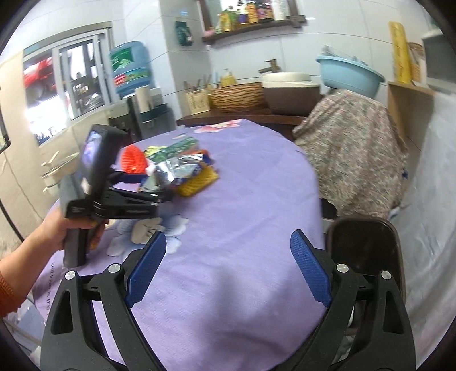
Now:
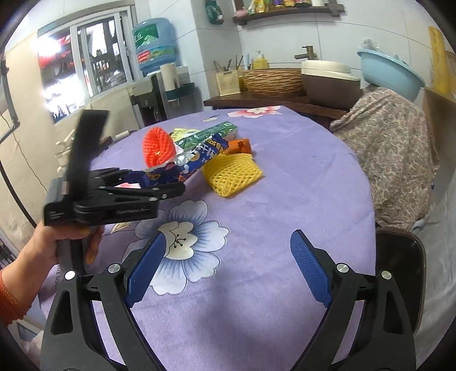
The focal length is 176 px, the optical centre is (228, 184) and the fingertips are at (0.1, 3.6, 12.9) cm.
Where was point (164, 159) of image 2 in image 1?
[139, 172]
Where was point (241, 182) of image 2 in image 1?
[199, 184]
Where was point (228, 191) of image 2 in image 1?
[188, 191]
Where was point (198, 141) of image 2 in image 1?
[166, 154]
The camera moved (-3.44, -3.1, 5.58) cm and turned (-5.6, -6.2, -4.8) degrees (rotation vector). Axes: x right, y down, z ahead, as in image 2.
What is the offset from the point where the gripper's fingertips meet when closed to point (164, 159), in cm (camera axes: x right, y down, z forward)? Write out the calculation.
Match in image 1: (139, 172)
Lens distortion: too large to triangulate
Estimated depth ≈ 32.2 cm
Right of the camera ≈ -12.3 cm
Down from the camera ≈ -4.8 cm
From the fingertips = (right, down, depth) − fingertips = (-12.3, -4.8, 32.2) − (0.1, 3.6, 12.9) = (-12.4, -8.4, 19.3) cm
Between the fingers? no
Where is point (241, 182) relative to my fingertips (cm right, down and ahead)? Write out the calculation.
Match in image 1: (199, 184)
Lens distortion: small
With the camera's turn undone = (199, 184) rotated by (5.6, 6.2, 4.8) degrees = (219, 165)
Disparity in x = 219 − 241 = -22 px
Pixels from centre = 219 − 228 = -9 px
Depth = (focal length × move right − pixels from centre × move ahead) / disparity = (176 × (-3.44) − (-9) × 5.58) / (-22) = (-605.44 − (-50.22)) / (-22) = -555.22 / (-22) = 25.2 cm
Right of the camera = (x − centre x) × depth / focal length = (241 − 228) × 25.2 / 176 = 1.9 cm
Down from the camera = (y − centre y) × depth / focal length = (182 − 184) × 25.2 / 176 = -0.3 cm
From the fingertips = (right, down, depth) − fingertips = (1.9, -0.3, 25.2) − (0.1, 3.6, 12.9) = (1.8, -3.9, 12.3) cm
Between the fingers? no
